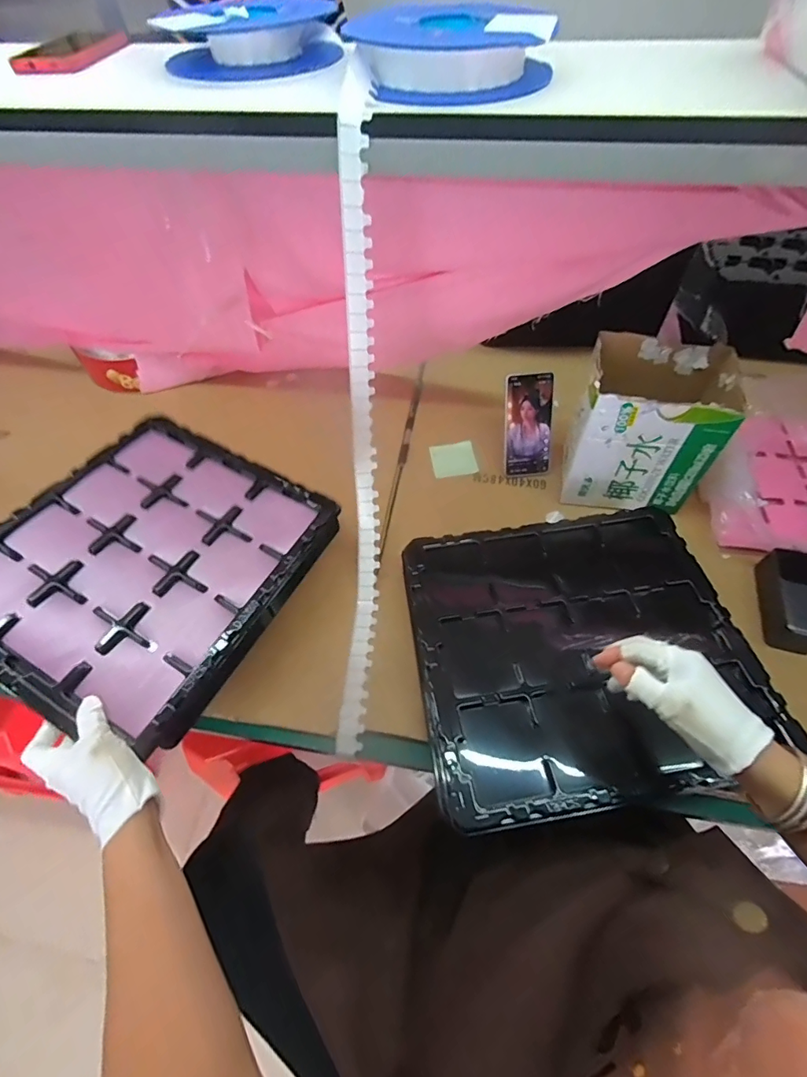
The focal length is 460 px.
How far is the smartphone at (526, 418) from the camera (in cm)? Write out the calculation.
Edges: (530, 373), (528, 475)
Real span across the view ≈ 16.6 cm
Span in pixels = √((530 − 528)² + (475 − 373)²) = 102 px
Distance from the camera = focal length × real span ÷ span in pixels = 460 × 16.6 ÷ 102 = 74.9 cm
